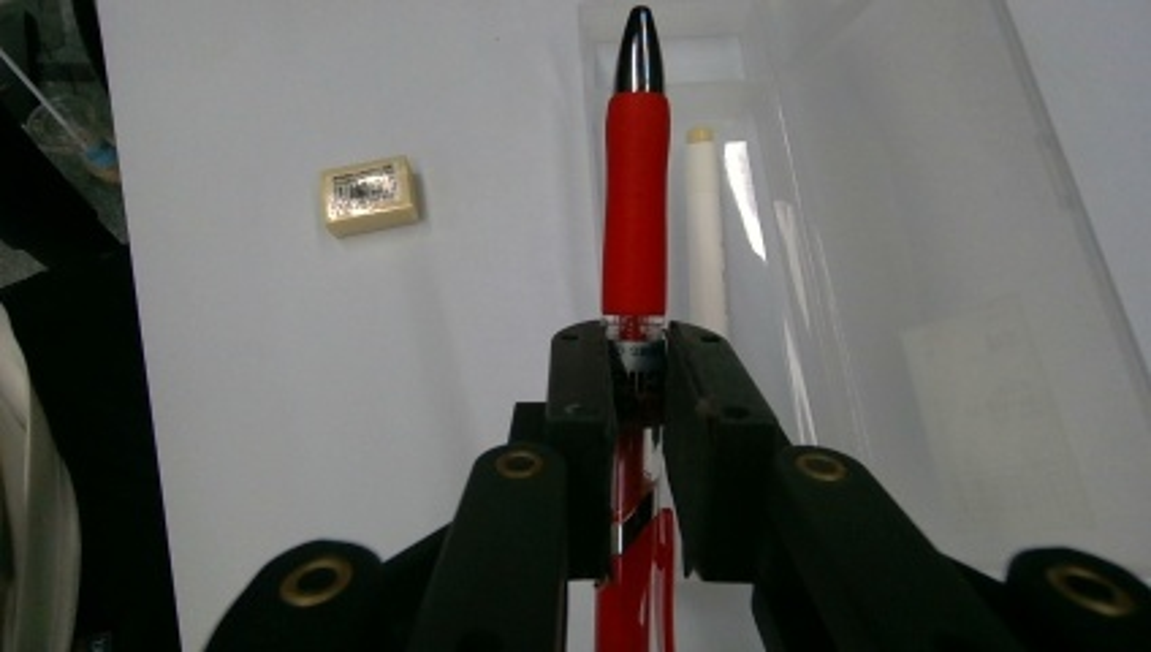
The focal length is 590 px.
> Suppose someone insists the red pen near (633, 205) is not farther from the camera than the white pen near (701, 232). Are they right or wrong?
right
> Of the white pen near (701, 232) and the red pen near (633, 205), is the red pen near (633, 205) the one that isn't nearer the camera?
no
